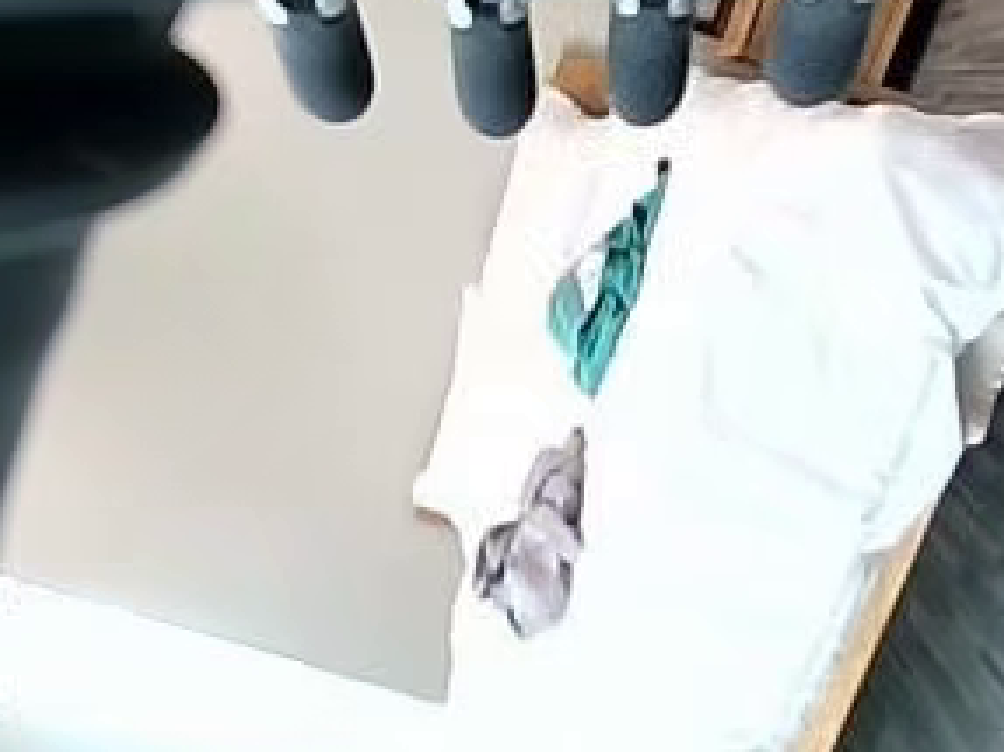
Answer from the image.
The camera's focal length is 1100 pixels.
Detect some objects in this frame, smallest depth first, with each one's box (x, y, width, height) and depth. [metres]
- gray cloth: [472, 430, 112, 207]; 1.030 m
- teal cloth: [549, 161, 119, 234]; 1.124 m

